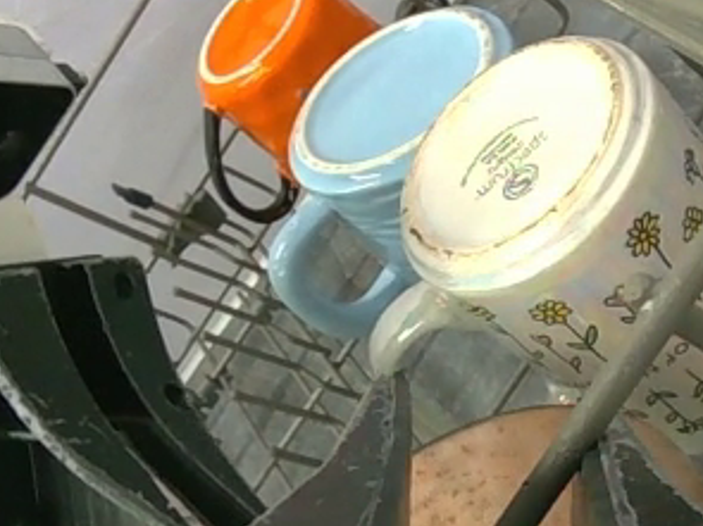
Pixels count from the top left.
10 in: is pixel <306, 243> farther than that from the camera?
Yes
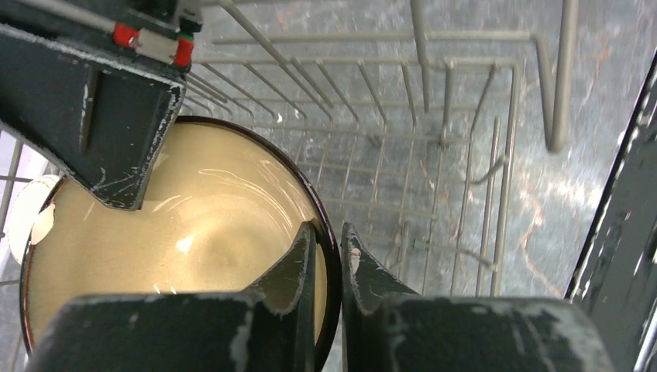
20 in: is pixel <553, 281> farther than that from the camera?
No
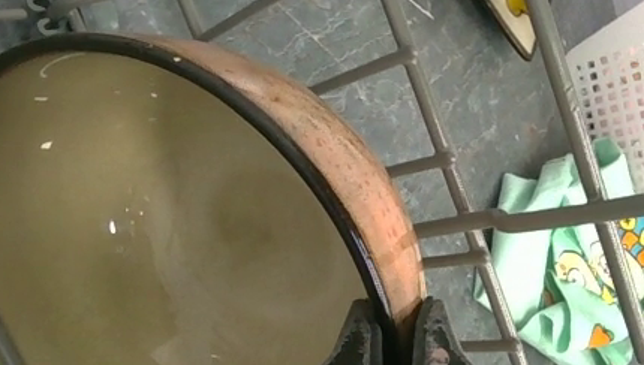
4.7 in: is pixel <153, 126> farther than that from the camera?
Yes
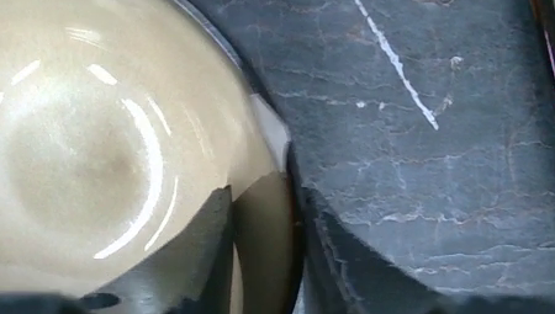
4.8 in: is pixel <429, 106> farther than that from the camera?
Yes
